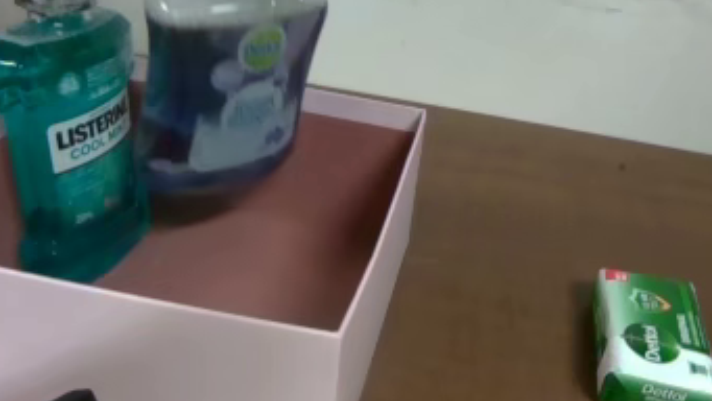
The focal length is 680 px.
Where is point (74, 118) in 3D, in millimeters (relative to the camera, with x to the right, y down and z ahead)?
(-125, -37, 318)

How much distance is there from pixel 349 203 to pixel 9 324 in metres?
0.210

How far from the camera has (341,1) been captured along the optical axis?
59.5cm

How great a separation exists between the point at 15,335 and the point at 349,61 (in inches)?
16.72

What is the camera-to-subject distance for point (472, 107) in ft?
2.028

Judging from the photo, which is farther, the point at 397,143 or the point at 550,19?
the point at 550,19

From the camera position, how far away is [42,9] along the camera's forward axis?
0.996 ft

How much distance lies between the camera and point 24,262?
1.156 feet

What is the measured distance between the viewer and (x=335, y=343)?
0.219 meters

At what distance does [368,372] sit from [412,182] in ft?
0.322

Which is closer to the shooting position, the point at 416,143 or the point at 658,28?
the point at 416,143

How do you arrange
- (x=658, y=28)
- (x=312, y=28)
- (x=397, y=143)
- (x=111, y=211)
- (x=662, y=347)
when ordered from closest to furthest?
(x=312, y=28) → (x=662, y=347) → (x=111, y=211) → (x=397, y=143) → (x=658, y=28)

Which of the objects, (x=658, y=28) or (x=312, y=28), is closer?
(x=312, y=28)

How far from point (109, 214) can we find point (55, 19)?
0.099m

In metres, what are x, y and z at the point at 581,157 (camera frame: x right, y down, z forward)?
(0.192, -0.036, 0.557)

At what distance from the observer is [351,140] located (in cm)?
39.7

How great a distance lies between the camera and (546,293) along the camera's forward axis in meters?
0.398

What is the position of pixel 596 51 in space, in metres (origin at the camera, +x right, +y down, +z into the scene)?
(0.210, -0.130, 0.567)

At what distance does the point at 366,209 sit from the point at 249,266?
7.7 centimetres

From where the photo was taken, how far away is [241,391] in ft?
0.789

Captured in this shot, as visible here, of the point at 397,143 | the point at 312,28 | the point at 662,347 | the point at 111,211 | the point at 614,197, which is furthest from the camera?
the point at 614,197

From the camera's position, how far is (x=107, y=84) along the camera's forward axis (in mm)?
325

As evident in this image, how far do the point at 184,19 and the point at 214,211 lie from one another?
0.637ft
